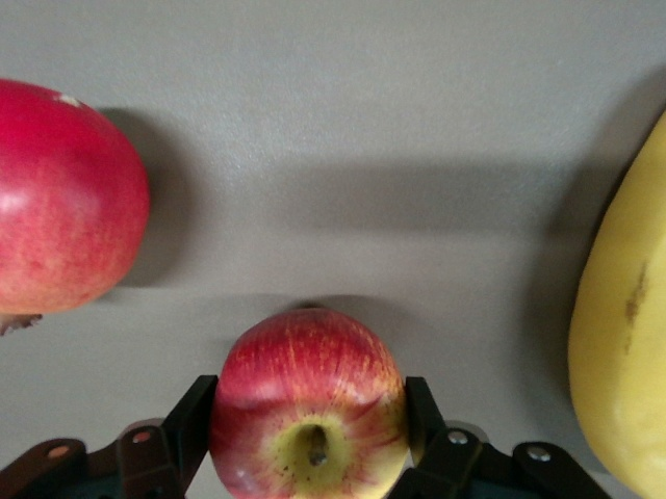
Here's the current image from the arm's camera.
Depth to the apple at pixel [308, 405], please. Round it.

Roughly 5 in.

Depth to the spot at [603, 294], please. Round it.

Roughly 6 in.

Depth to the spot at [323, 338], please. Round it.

Roughly 6 in.

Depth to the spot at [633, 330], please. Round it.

Roughly 6 in.

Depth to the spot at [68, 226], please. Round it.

Roughly 5 in.

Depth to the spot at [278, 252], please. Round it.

Roughly 7 in.

